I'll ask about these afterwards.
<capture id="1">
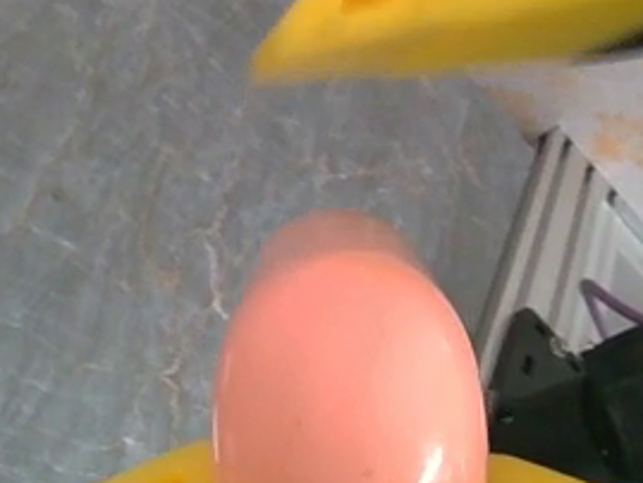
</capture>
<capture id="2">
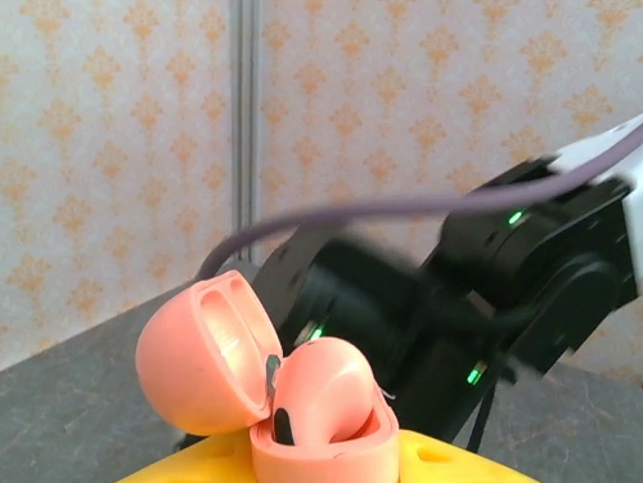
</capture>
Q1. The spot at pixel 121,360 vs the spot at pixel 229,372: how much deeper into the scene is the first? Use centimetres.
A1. 58.5 cm

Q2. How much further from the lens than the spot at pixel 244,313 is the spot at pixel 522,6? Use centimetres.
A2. 59.1 cm

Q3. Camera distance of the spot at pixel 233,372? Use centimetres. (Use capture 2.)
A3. 6.8 cm

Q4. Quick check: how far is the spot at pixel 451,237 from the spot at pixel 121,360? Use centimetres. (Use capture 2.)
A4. 53.5 cm

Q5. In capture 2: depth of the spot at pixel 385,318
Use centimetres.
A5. 21.5 cm

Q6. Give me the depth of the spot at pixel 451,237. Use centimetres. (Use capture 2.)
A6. 25.4 cm

